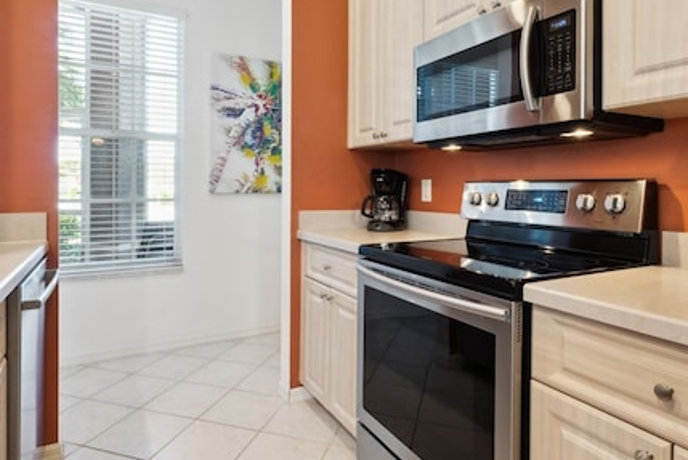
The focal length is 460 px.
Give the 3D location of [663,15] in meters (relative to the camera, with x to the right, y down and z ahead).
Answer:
(0.80, -0.54, 1.12)

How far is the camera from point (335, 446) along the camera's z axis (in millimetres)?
2111

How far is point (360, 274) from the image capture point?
183 cm

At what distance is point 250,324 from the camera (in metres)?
3.61

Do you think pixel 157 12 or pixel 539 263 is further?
pixel 157 12

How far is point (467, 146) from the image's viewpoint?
197 cm

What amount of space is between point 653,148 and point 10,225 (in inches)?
92.4

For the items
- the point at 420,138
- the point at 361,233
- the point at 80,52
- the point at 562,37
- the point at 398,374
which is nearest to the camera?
the point at 562,37

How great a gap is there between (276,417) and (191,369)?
0.87 metres

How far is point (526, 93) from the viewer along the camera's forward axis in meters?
1.40

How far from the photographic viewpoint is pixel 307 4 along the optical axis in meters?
2.37

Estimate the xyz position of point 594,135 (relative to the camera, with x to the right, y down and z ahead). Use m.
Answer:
(0.81, -0.31, 1.49)

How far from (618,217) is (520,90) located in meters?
0.50

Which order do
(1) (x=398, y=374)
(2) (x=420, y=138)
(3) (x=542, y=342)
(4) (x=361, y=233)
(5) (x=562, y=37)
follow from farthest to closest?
(4) (x=361, y=233), (2) (x=420, y=138), (1) (x=398, y=374), (5) (x=562, y=37), (3) (x=542, y=342)

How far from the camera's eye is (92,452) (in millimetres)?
2042

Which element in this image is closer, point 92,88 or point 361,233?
point 361,233

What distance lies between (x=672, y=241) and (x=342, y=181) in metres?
1.54

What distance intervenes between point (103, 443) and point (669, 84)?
2.48 meters

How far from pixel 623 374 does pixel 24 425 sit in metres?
1.61

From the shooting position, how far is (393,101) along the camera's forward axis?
2150 millimetres

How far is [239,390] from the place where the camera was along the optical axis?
2.66m

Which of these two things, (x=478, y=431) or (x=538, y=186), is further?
(x=538, y=186)

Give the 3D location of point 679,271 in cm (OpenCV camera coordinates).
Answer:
(94, 11, 132)
